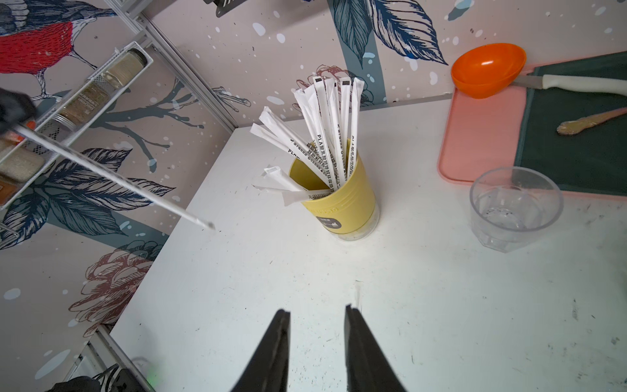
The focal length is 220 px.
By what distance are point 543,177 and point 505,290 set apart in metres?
0.14

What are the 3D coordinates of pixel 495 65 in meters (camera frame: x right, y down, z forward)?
(0.352, -0.232, 0.427)

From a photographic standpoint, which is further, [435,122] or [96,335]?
[96,335]

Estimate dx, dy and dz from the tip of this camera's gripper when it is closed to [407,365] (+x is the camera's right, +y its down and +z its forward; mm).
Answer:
(123, 164, 198)

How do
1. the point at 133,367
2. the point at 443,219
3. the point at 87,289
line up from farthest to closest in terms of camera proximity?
the point at 87,289, the point at 133,367, the point at 443,219

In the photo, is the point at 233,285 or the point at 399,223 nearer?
the point at 399,223

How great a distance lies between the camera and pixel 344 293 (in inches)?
14.83

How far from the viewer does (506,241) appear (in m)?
0.27

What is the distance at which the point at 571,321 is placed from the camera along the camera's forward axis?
0.25 metres

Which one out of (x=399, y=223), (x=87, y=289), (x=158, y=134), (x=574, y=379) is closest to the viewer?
(x=574, y=379)

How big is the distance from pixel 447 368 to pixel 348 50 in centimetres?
60.5

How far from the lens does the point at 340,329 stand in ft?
1.15

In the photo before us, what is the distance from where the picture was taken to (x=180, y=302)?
0.53m

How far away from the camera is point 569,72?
0.39 metres

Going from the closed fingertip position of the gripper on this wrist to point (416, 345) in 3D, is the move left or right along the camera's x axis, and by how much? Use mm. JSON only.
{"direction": "right", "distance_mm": 138}

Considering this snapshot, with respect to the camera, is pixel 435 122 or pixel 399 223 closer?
pixel 399 223

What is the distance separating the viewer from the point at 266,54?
63.0cm

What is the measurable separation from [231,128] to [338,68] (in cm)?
53.4

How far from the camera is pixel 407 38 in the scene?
18.95 inches

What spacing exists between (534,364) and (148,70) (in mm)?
1034

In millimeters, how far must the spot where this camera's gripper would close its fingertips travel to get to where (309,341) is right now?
320

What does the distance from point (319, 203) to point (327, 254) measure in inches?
6.21

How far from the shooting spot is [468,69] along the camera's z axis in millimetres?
451

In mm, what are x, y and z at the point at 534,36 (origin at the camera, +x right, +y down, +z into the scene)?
(405, -270, 404)

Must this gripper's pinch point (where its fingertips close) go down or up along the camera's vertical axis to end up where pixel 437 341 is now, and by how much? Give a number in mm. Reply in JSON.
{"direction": "down", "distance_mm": 133}

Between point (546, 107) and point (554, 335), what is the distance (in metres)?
0.34

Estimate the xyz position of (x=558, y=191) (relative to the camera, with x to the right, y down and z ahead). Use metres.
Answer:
(0.268, -0.002, 0.241)
